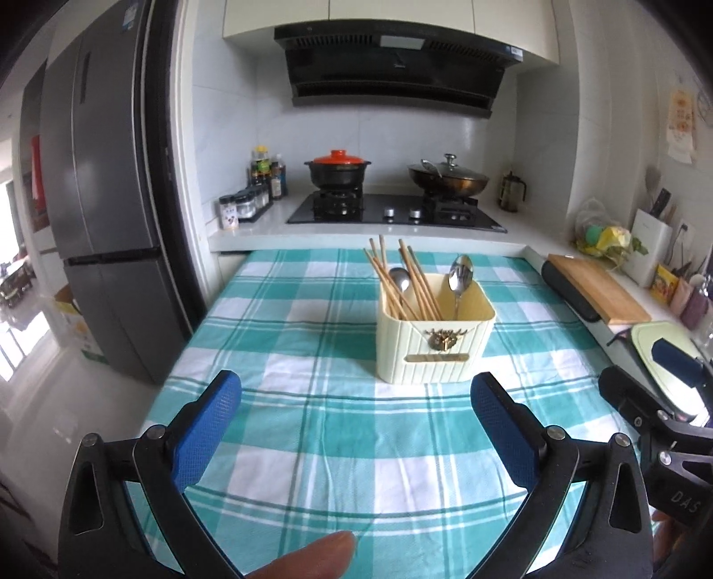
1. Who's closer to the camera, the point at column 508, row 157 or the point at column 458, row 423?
The point at column 458, row 423
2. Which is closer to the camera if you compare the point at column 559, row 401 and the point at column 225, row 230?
The point at column 559, row 401
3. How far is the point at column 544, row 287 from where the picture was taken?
640 millimetres
